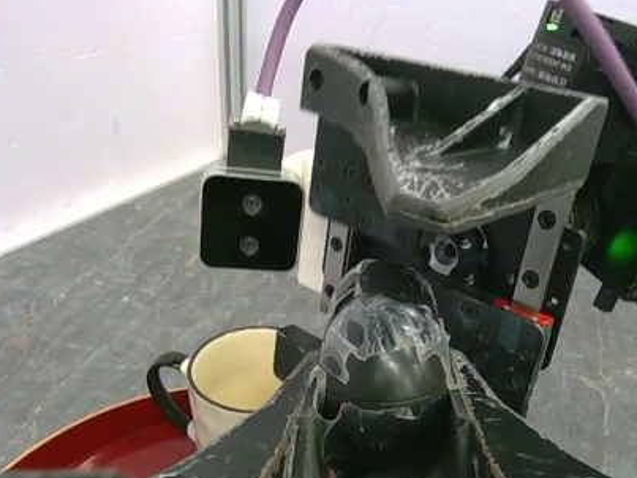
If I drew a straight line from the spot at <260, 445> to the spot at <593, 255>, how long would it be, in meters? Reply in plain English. 0.234 m or so.
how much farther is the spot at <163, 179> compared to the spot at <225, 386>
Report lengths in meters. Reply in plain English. by 0.478 m
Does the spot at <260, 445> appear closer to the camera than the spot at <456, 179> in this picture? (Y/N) Y
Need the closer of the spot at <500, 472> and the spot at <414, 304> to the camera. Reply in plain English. Pretty sure it's the spot at <500, 472>.
